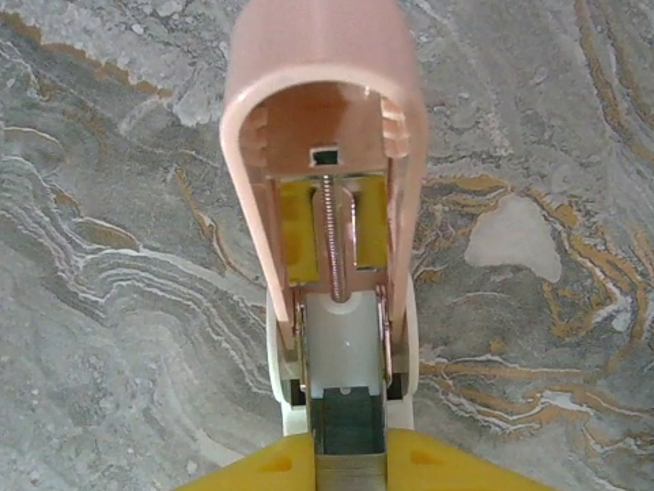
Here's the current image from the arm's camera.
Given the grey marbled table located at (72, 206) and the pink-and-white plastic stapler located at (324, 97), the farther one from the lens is the grey marbled table.
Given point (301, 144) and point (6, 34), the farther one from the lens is point (6, 34).
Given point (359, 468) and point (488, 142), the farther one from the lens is point (488, 142).
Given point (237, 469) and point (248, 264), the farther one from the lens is point (248, 264).
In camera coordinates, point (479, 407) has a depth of 0.12 meters.
